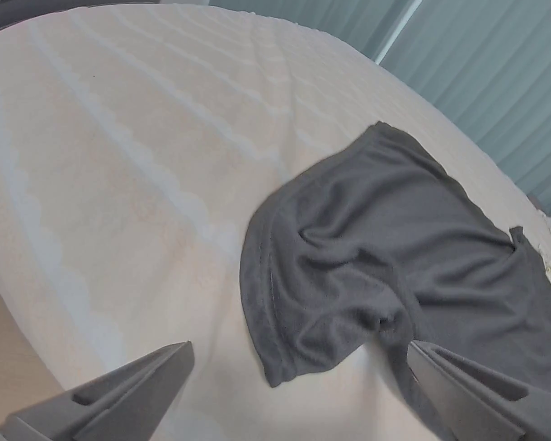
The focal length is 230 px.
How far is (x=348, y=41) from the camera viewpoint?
50.68 inches

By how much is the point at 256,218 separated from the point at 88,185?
0.341ft

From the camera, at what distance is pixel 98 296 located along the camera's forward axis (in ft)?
0.293

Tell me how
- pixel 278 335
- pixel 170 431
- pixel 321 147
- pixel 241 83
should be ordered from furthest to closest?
pixel 241 83
pixel 321 147
pixel 278 335
pixel 170 431

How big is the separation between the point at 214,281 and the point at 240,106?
0.606 ft

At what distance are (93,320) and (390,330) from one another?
14.8 cm

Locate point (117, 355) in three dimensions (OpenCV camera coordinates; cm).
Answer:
(-6.7, 5.4, 7.9)

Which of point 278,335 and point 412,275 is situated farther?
point 412,275

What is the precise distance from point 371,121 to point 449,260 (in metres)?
0.255

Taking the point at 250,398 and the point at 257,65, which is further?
the point at 257,65

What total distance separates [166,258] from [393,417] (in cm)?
14.9

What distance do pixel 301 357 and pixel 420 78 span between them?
1701 mm

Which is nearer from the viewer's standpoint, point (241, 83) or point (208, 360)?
point (208, 360)

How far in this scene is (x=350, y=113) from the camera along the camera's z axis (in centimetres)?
33.0

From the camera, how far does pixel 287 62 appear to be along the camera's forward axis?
37.0 centimetres

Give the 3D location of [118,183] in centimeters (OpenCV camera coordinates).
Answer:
(-9.4, -2.3, 12.7)

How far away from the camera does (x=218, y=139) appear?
18.2 cm

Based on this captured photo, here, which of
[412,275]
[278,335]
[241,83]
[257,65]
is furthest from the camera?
[257,65]

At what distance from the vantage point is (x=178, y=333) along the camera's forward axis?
9.3 centimetres

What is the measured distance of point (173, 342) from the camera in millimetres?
90

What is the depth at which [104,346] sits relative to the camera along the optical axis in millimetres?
79

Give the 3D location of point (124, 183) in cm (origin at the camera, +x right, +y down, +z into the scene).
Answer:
(-9.1, -2.3, 12.8)

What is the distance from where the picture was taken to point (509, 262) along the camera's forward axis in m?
0.249
